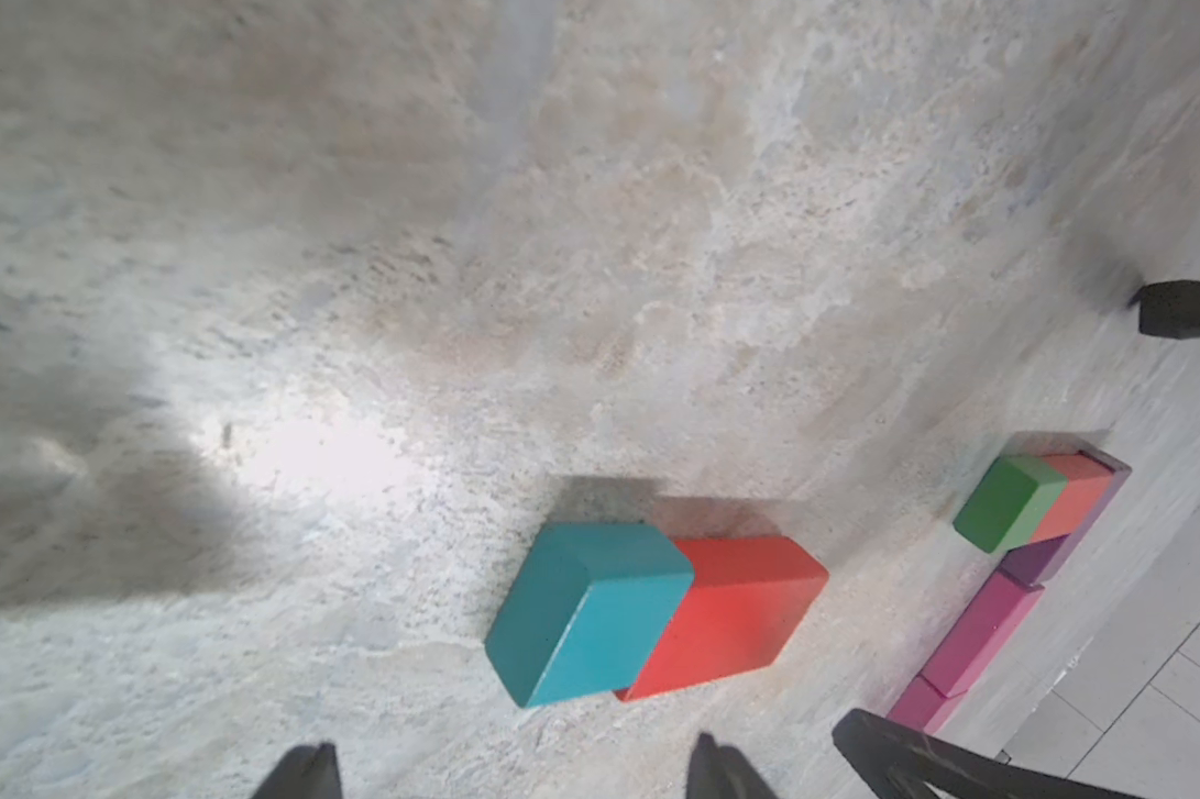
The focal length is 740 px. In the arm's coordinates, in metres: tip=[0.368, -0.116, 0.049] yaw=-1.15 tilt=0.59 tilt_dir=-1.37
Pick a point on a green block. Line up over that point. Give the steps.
Green block: pixel (1013, 498)
Where the gripper would land: (401, 581)
Gap right in the image ≈ 0.212 m
Gap up in the image ≈ -0.082 m, ignoring height (the point only appears above the landing spot because of the viewpoint)
Image right, in the arm's axes = (cos(yaw), sin(yaw)) = (cos(-1.15), sin(-1.15)) = (0.408, -0.913)
Image up, in the arm's axes = (-sin(yaw), cos(yaw)) = (0.913, 0.408)
Move = gap right × image right + gap up × image up = 0.212 × (0.408, -0.913) + (-0.082) × (0.913, 0.408) = (0.012, -0.227) m
Goal = tip + move = (0.368, -0.116) + (0.012, -0.227) = (0.380, -0.343) m
Distance to move = √(0.012² + (-0.227)²) = 0.227 m
Lined up before the move (within 0.02 m)? 0.227 ≥ 0.02, so no
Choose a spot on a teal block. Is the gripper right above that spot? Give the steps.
Teal block: pixel (602, 580)
Where the gripper would land: (401, 581)
Gap right in the image ≈ 0.030 m
Gap up in the image ≈ -0.005 m
Image right, in the arm's axes = (cos(yaw), sin(yaw)) = (cos(-1.15), sin(-1.15)) = (0.408, -0.913)
Image up, in the arm's axes = (-sin(yaw), cos(yaw)) = (0.913, 0.408)
Move = gap right × image right + gap up × image up = 0.030 × (0.408, -0.913) + (-0.005) × (0.913, 0.408) = (0.008, -0.029) m
Goal = tip + move = (0.368, -0.116) + (0.008, -0.029) = (0.376, -0.145) m
Distance to move = √(0.008² + (-0.029)²) = 0.030 m
Lined up (within 0.02 m)? 0.030 ≥ 0.02, so no
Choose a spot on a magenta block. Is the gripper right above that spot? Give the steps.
Magenta block: pixel (999, 608)
Where the gripper would land: (401, 581)
Gap right in the image ≈ 0.268 m
Gap up in the image ≈ -0.175 m
Image right, in the arm's axes = (cos(yaw), sin(yaw)) = (cos(-1.15), sin(-1.15)) = (0.408, -0.913)
Image up, in the arm's axes = (-sin(yaw), cos(yaw)) = (0.913, 0.408)
Move = gap right × image right + gap up × image up = 0.268 × (0.408, -0.913) + (-0.175) × (0.913, 0.408) = (-0.050, -0.316) m
Goal = tip + move = (0.368, -0.116) + (-0.050, -0.316) = (0.318, -0.432) m
Distance to move = √((-0.050)² + (-0.316)²) = 0.320 m
Lined up (within 0.02 m)? 0.320 ≥ 0.02, so no
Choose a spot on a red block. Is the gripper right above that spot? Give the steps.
Red block: pixel (757, 576)
Where the gripper would land: (401, 581)
Gap right in the image ≈ 0.074 m
Gap up in the image ≈ -0.032 m
Image right, in the arm's axes = (cos(yaw), sin(yaw)) = (cos(-1.15), sin(-1.15)) = (0.408, -0.913)
Image up, in the arm's axes = (-sin(yaw), cos(yaw)) = (0.913, 0.408)
Move = gap right × image right + gap up × image up = 0.074 × (0.408, -0.913) + (-0.032) × (0.913, 0.408) = (0.001, -0.081) m
Goal = tip + move = (0.368, -0.116) + (0.001, -0.081) = (0.369, -0.197) m
Distance to move = √(0.001² + (-0.081)²) = 0.081 m
Lined up (within 0.02 m)? 0.081 ≥ 0.02, so no
